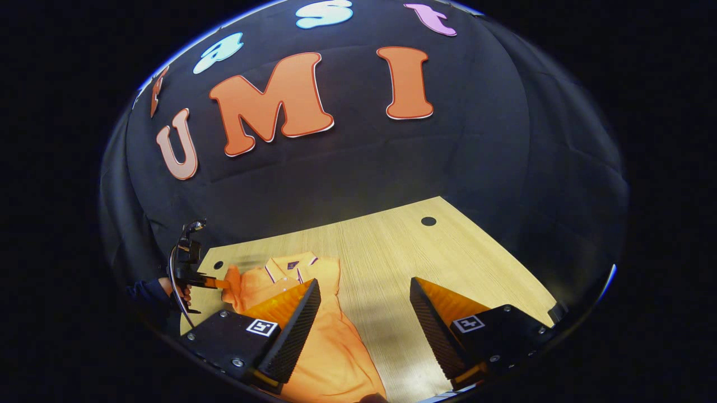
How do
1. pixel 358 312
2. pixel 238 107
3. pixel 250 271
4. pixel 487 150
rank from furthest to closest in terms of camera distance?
1. pixel 487 150
2. pixel 250 271
3. pixel 238 107
4. pixel 358 312

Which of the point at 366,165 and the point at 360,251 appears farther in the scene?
the point at 366,165

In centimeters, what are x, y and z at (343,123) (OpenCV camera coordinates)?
(-4.3, -26.5, 45.7)

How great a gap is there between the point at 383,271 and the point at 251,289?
37.0cm

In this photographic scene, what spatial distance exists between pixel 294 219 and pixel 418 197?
47.6cm

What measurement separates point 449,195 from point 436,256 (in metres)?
0.389

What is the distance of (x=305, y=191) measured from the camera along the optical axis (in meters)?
0.565

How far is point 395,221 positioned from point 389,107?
419 mm

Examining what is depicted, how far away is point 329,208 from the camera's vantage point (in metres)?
0.621

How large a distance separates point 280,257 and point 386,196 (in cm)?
42.8

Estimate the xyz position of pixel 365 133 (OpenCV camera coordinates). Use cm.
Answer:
(1.9, -24.2, 48.8)

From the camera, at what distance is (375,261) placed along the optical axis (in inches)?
17.66

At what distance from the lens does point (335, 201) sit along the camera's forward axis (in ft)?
2.002

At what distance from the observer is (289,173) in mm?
517

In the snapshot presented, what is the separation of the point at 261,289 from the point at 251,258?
195mm

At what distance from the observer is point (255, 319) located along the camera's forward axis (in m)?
0.068

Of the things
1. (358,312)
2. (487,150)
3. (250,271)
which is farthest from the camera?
(487,150)

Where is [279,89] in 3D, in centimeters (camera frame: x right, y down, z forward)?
(-21.6, -35.8, 35.3)

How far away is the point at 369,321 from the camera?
11.25 inches

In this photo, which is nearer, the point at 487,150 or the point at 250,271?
the point at 250,271

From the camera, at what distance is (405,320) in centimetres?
27.2

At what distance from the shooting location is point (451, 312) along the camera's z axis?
0.080 meters

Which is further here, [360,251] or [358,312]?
[360,251]
